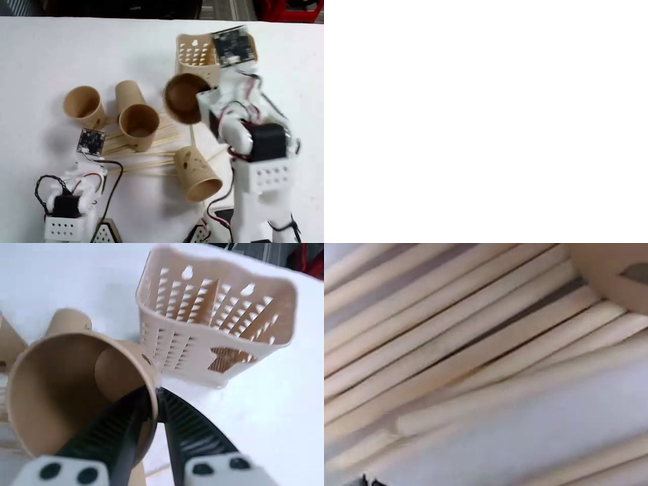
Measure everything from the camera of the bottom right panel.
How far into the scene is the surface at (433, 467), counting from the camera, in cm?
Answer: It's 13.9 cm away.
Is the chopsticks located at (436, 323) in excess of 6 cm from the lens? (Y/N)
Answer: Y
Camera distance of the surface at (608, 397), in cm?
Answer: 14.5 cm, roughly.
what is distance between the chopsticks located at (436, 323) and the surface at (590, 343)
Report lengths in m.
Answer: Roughly 0.040 m.
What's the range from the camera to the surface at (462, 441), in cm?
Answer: The depth is 14.1 cm.
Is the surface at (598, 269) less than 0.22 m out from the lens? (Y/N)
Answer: Y
